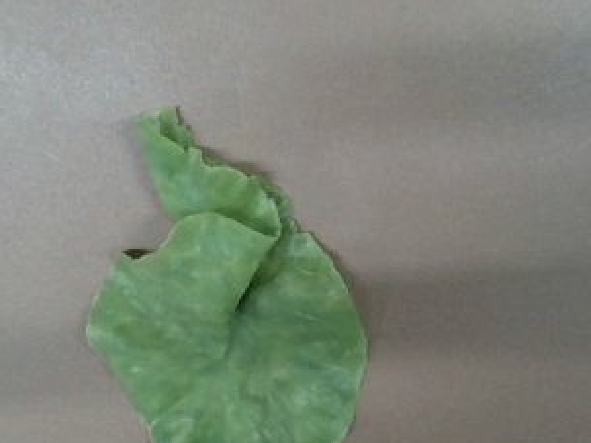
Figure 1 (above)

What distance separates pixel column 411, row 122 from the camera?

Approx. 0.292 metres

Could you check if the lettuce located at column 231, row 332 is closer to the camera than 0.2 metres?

No

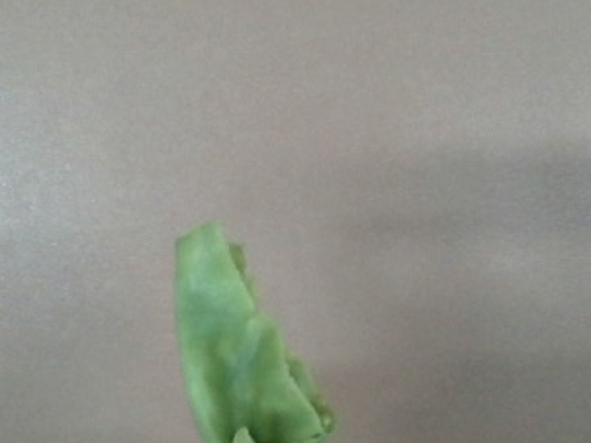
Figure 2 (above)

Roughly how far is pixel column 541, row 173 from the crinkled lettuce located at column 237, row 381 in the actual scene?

Approx. 0.167 metres

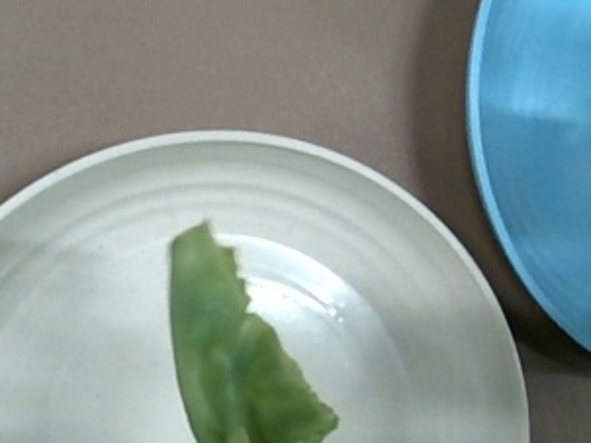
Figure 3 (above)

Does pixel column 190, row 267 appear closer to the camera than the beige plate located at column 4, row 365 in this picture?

Yes

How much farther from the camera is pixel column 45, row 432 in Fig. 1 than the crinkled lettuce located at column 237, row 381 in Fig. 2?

0.156 metres

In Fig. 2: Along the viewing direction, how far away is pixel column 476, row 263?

Approx. 0.279 metres

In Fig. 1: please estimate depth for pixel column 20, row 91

Approx. 0.288 metres

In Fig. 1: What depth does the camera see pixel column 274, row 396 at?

Approx. 0.309 metres

